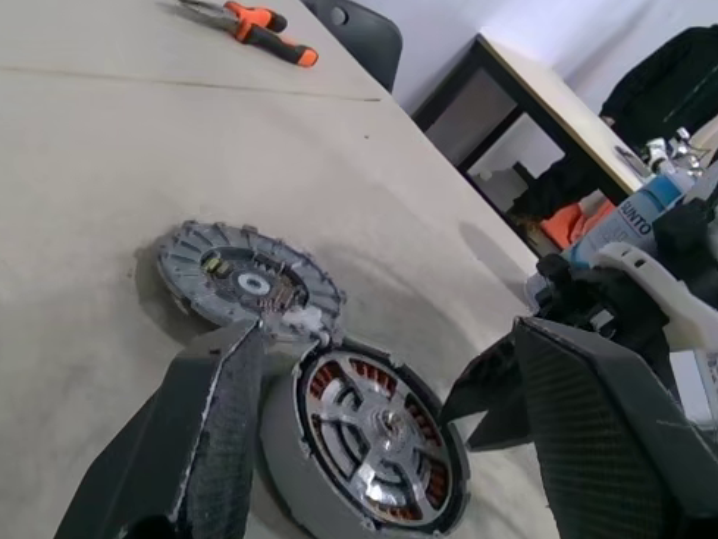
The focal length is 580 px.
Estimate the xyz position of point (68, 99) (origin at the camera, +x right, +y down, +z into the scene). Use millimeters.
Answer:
(-118, -69, 231)

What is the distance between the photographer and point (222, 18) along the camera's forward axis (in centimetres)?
39.2

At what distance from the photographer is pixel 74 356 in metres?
0.15

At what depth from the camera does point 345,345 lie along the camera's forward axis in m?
0.21

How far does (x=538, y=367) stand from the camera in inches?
3.93

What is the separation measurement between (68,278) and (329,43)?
0.44 metres

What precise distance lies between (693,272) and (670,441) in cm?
23.4

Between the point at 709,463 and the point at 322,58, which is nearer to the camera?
the point at 709,463

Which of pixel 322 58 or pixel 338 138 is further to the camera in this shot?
pixel 322 58

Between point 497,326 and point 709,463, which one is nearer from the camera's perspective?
point 709,463

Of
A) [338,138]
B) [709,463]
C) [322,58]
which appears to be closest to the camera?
[709,463]

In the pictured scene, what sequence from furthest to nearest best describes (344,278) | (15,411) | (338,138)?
(338,138)
(344,278)
(15,411)

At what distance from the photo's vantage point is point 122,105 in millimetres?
252

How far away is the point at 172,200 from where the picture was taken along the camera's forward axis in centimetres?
23.0

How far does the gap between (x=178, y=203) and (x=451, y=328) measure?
0.15 m

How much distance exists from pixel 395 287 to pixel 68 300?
171 millimetres

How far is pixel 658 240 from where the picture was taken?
28.2cm

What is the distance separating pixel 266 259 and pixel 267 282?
12 millimetres

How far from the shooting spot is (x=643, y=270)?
0.25 meters

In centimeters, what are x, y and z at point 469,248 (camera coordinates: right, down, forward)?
(7.7, -1.4, 41.5)

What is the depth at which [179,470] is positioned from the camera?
2.43 inches

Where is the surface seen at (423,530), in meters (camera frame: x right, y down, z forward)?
(0.019, 0.079, 0.171)

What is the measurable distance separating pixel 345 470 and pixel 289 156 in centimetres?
20.8
